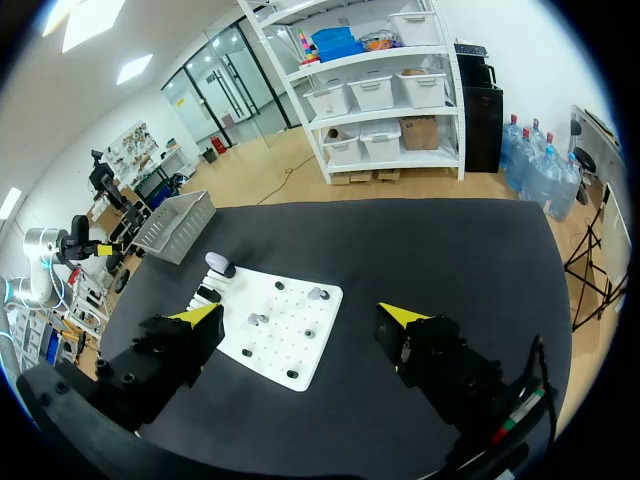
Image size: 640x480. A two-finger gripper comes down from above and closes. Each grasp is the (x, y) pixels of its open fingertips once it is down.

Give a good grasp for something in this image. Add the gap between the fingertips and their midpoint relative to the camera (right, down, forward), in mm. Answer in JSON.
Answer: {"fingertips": [[252, 332], [267, 309]], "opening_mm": 43, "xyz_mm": [-72, 134, 297]}

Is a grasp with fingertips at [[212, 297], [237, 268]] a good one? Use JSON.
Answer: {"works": false, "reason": "slips"}

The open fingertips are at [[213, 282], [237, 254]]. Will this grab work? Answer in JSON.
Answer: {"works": true}

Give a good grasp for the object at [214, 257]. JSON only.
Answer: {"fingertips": [[216, 278], [228, 257]]}

